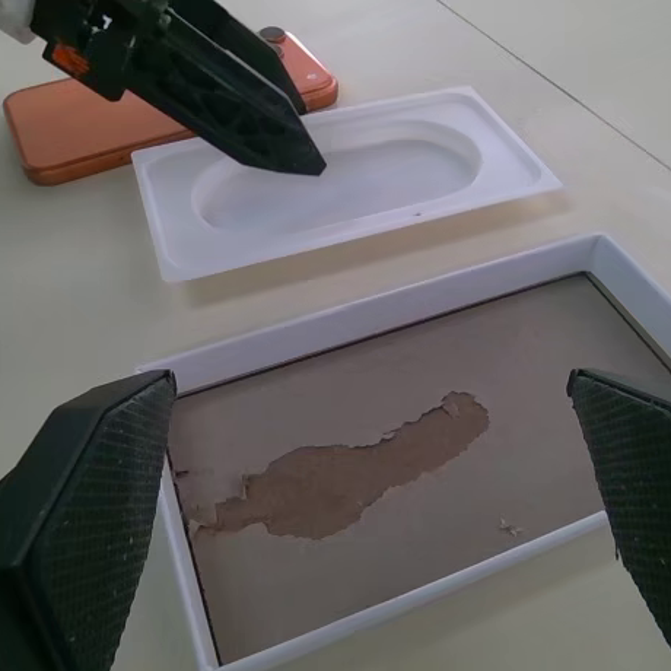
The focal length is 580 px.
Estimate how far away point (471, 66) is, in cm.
35.1
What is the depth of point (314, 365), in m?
0.206
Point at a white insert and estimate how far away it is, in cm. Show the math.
Location: (429, 156)
Opposite edges: (147, 219), (511, 130)
Size in the image = sqrt((511 - 147)^2 + (219 - 130)^2) = 375 px
True size ≈ 18.2 cm
Distance = focal length * true size / size in the image = 580 * 18.2 / 375 = 28.1 cm
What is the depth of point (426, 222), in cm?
25.6
